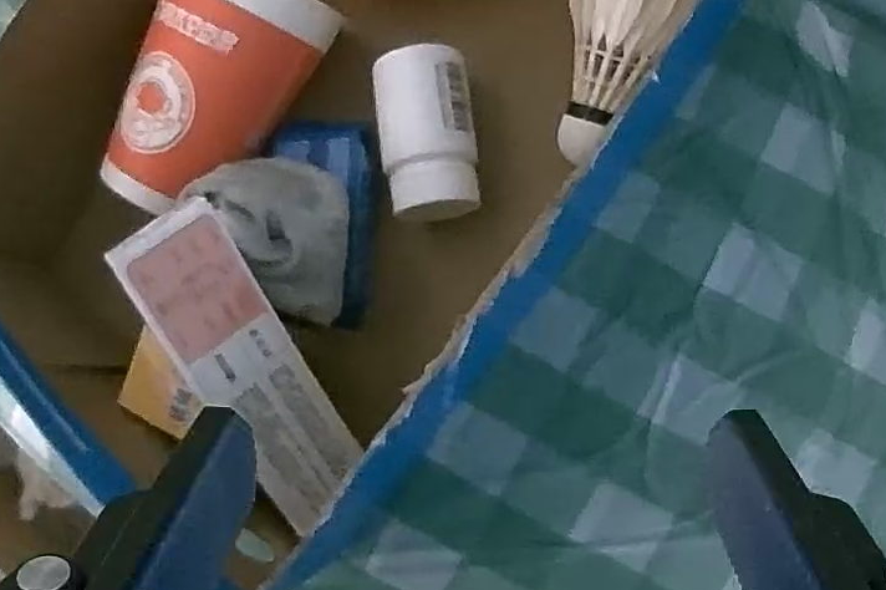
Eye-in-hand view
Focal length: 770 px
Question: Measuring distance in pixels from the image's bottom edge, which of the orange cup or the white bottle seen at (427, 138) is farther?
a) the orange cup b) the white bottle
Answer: a

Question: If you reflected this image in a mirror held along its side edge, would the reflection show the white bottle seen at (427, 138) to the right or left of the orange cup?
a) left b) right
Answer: a

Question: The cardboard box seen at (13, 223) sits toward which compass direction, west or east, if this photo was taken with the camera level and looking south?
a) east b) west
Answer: a

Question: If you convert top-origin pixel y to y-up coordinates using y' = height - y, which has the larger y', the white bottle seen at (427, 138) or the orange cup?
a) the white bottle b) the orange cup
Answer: b

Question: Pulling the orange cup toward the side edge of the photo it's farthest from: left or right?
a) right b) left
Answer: a

